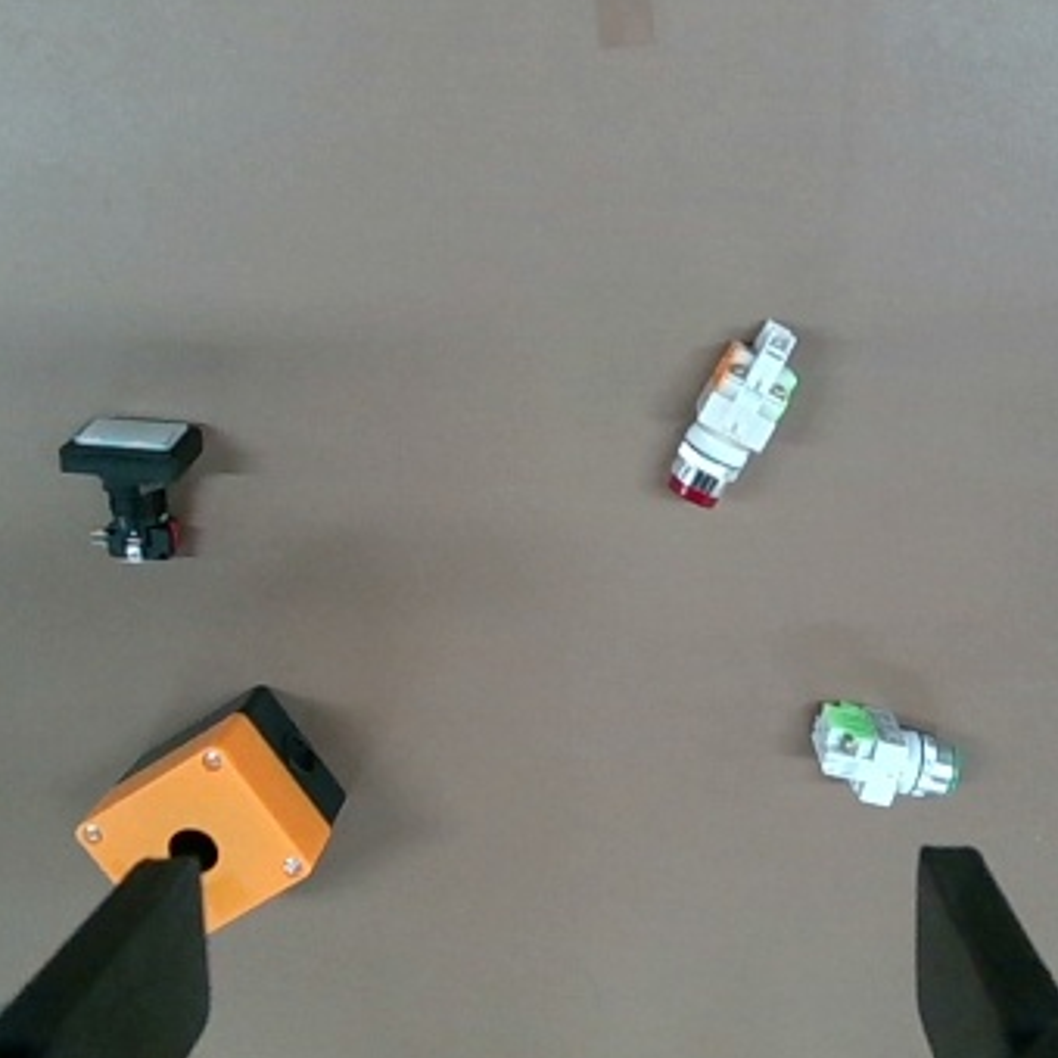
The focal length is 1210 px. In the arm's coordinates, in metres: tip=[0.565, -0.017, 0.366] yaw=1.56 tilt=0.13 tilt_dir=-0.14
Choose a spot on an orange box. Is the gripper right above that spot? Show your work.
Orange box: at (238, 798)
Spot straight below the gripper: (634, 378)
Error right in the image ≈ -0.168 m
Error up in the image ≈ -0.164 m
Image right, in the arm's axes = (cos(yaw), sin(yaw)) = (cos(1.56), sin(1.56)) = (0.011, 1.000)
Image up, in the arm's axes = (-sin(yaw), cos(yaw)) = (-1.000, 0.011)
Move = error right × image right + error up × image up = -0.168 × (0.011, 1.000) + (-0.164) × (-1.000, 0.011) = (0.162, -0.170) m
Target = tip + move = (0.565, -0.017) + (0.162, -0.170) = (0.727, -0.187) m
Length of the move = √(0.162² + (-0.170)²) = 0.235 m
Lined up (within 0.02 m)? 0.235 ≥ 0.02, so no
